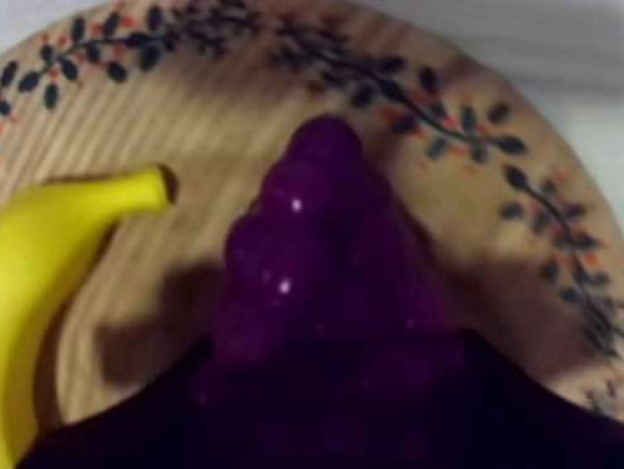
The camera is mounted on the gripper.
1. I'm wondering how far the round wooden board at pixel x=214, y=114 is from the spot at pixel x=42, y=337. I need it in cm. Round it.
around 9 centimeters
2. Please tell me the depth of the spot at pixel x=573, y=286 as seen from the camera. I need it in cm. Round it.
around 13 centimeters
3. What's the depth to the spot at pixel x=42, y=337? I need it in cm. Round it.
around 14 centimeters
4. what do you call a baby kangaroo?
a joey
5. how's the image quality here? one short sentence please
it's soft and blurry, with the bottom of the frame very dark.
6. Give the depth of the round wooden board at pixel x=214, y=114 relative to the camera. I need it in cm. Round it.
around 13 centimeters
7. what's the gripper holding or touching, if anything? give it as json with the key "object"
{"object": "bunch of purple grapes"}
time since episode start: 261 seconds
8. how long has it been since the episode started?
261 seconds
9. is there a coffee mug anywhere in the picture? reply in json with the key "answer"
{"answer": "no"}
